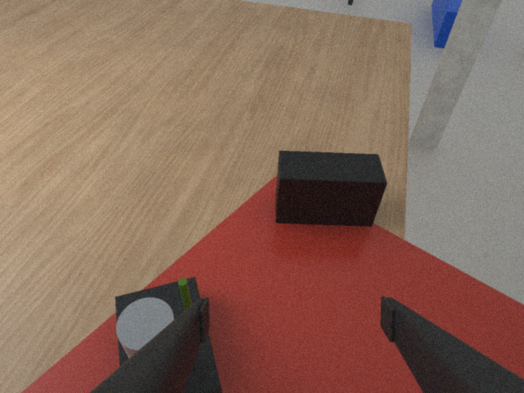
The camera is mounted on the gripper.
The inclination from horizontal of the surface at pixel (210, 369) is 0 deg.
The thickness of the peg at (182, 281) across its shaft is 5mm.
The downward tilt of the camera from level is 45 deg.
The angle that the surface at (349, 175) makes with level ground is 0 deg.
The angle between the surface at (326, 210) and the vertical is 0 deg.
